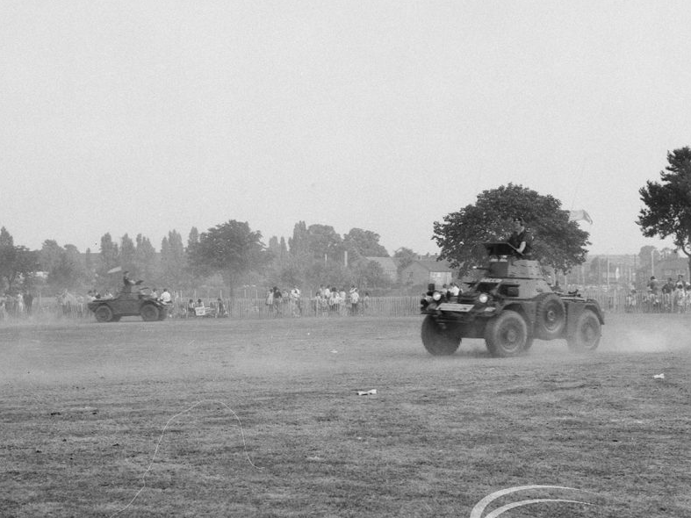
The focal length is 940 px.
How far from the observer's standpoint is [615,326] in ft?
93.6

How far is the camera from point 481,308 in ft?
55.8

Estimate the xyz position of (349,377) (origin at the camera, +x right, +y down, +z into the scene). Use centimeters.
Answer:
(6, 175, 1372)

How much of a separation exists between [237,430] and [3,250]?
48.9 metres

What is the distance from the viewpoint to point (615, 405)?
994 centimetres

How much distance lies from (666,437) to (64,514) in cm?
499

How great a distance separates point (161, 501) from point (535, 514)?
2.47 m

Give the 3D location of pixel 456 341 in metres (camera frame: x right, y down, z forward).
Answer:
(2.13, 1.59, 17.95)

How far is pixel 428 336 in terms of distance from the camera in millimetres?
18031

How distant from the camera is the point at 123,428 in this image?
9.27 meters

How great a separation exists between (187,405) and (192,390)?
1.65 m

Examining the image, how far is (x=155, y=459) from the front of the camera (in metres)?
7.62

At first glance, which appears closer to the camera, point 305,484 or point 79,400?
point 305,484

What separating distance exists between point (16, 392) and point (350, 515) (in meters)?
8.30

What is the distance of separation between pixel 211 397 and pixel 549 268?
87.4 ft

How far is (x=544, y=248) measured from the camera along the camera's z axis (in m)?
29.6

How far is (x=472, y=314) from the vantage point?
17.0m

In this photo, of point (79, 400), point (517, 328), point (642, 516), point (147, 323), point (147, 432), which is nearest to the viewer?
point (642, 516)

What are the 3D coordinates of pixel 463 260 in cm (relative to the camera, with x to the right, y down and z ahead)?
(365, 4, 2904)

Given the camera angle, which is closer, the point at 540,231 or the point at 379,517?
the point at 379,517

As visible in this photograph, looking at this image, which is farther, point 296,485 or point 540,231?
point 540,231

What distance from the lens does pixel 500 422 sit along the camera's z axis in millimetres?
9110

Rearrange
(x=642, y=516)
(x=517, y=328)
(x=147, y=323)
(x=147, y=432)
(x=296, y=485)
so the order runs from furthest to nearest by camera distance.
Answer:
(x=147, y=323) → (x=517, y=328) → (x=147, y=432) → (x=296, y=485) → (x=642, y=516)
